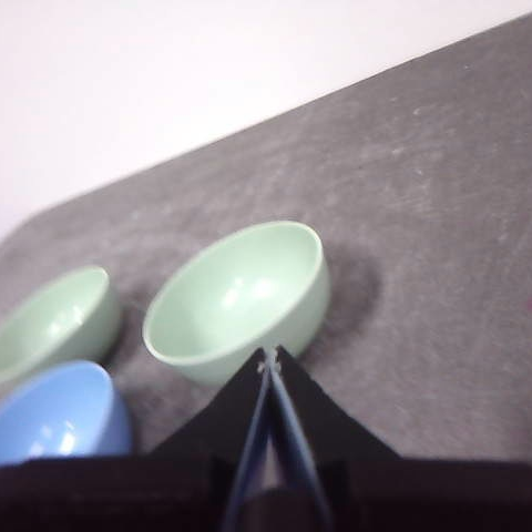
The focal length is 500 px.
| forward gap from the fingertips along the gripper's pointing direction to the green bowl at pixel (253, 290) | 25.1 cm |
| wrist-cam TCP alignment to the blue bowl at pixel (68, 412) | 14.7 cm to the left / 16.1 cm down |
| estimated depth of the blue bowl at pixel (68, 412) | 36.7 cm |
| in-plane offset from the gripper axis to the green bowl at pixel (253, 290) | 1.3 cm to the left / 9.3 cm down |
